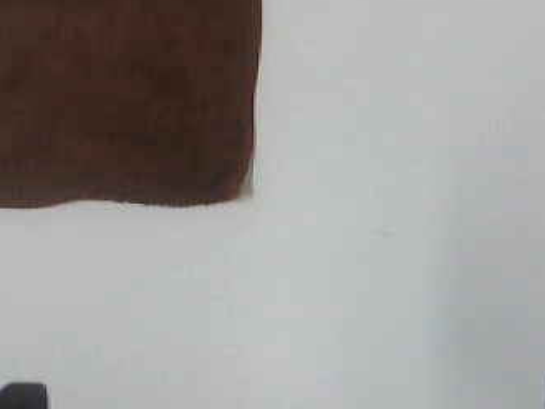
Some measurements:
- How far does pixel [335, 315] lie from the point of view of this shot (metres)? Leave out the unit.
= 0.297
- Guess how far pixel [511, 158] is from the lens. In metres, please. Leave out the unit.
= 0.288
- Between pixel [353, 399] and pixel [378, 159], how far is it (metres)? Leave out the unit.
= 0.086
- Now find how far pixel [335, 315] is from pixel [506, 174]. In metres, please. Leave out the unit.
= 0.078
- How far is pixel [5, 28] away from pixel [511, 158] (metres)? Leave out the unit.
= 0.207
